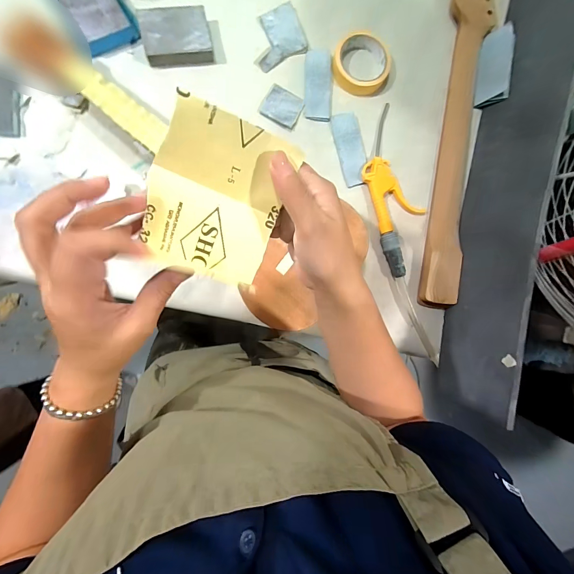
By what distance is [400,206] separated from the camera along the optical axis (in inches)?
20.63

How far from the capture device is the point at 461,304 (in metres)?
0.512

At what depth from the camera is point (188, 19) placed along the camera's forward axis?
0.457m

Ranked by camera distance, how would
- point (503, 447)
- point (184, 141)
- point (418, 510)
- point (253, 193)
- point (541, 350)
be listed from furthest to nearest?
point (503, 447) > point (541, 350) > point (253, 193) > point (184, 141) > point (418, 510)

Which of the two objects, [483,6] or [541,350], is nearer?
[483,6]

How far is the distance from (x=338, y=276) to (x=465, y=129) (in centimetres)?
48.8

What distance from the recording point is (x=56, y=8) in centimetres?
41.7

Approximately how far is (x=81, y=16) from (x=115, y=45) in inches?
1.90

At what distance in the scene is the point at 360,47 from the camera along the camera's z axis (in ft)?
1.704

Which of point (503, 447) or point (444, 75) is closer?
point (444, 75)

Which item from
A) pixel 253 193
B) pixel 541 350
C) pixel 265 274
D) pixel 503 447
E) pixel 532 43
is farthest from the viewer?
pixel 503 447

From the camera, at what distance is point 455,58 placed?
54.0cm

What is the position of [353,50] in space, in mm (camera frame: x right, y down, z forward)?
(113, -402, 520)

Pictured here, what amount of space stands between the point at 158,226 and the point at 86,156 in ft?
1.121

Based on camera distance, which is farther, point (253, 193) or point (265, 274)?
point (265, 274)

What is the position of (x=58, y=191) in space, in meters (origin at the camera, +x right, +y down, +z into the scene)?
(-0.126, -0.053, 0.169)

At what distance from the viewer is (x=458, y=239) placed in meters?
0.520

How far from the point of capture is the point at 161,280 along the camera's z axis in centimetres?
20.8

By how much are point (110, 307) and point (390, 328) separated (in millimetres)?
444

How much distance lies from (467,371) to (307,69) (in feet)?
1.821

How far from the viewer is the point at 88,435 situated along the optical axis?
0.243m

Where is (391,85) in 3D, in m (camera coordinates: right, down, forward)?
(0.180, -0.346, 0.526)
